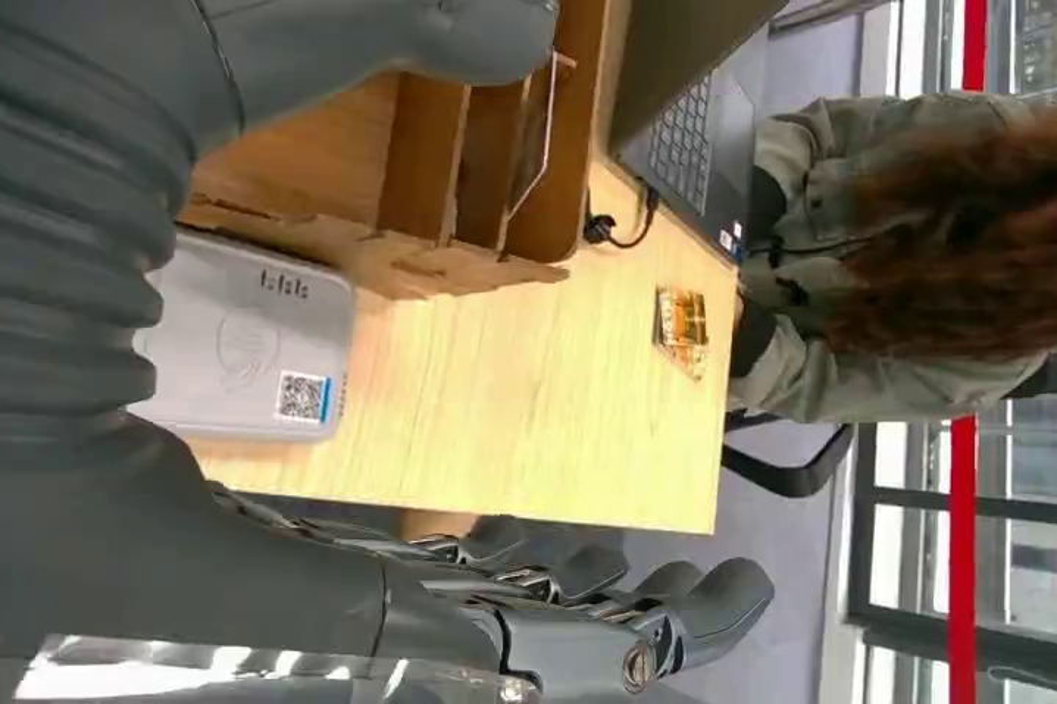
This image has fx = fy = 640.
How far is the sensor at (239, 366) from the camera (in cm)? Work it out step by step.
Actual size ~ 8.1 cm
Edges: (224, 433), (267, 253)
Apparent size = sqrt((267 - 224)**2 + (433 - 253)**2) = 185 px
Distance from the camera = focal length * actual size / apparent size = 640 * 8.1 / 185 = 28.0 cm
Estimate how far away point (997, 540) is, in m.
2.897
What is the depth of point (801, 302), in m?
0.897
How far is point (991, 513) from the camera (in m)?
2.930
